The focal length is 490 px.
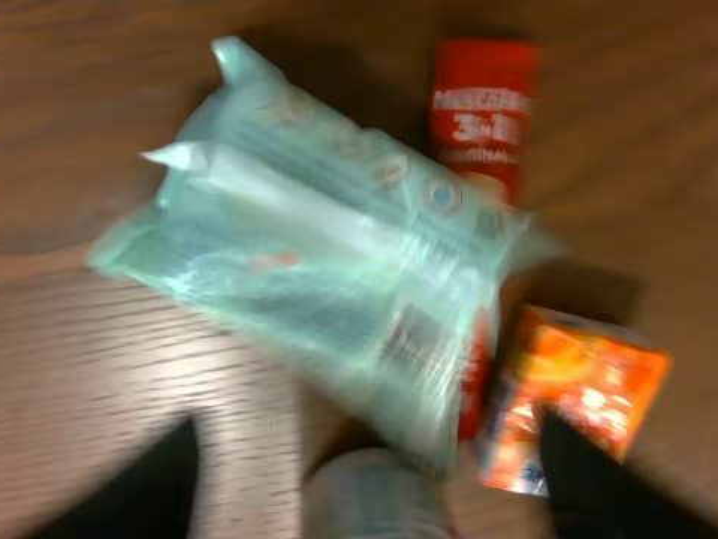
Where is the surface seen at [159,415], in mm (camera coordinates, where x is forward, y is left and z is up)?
(199, 82, -60)

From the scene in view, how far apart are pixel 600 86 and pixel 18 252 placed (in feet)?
0.71

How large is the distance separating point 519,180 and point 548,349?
0.212 ft

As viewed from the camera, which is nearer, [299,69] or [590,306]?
[299,69]

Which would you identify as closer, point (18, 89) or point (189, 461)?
point (189, 461)

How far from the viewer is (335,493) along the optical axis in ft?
0.64

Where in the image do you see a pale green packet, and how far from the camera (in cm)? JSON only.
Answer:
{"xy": [319, 285], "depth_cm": 15.5}

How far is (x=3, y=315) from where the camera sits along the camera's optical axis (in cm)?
17.8

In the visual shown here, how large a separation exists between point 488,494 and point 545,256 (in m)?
0.12

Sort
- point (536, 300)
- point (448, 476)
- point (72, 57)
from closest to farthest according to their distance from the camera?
point (72, 57) < point (536, 300) < point (448, 476)

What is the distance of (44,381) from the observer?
0.618 ft

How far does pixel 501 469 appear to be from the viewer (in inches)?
7.86

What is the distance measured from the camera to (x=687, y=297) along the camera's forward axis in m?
0.21

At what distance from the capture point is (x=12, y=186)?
16.3 centimetres

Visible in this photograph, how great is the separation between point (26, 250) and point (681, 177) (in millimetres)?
246

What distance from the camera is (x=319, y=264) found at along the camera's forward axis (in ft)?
0.50

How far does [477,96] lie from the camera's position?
0.16 metres

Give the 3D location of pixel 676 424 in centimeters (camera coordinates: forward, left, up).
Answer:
(23.1, -15.2, -7.4)
